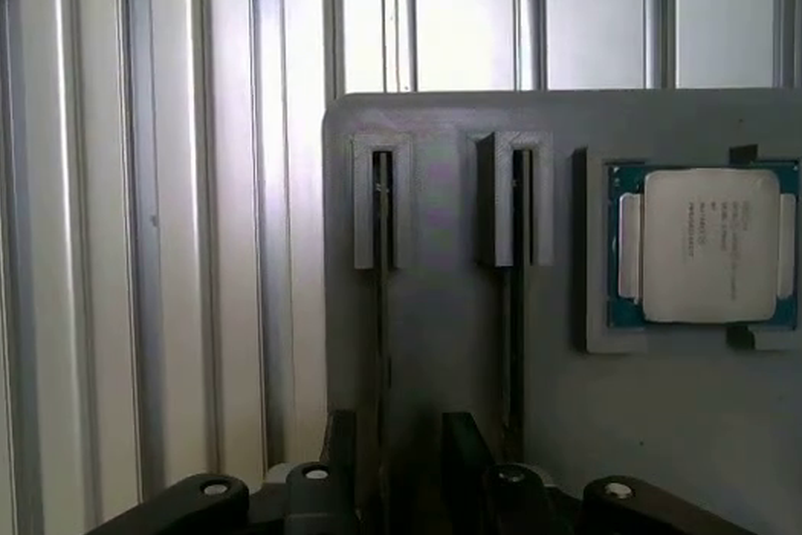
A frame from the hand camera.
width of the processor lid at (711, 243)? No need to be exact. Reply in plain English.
Approximately 4 cm.

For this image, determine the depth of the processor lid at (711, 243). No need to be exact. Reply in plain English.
Depth: 16 cm.

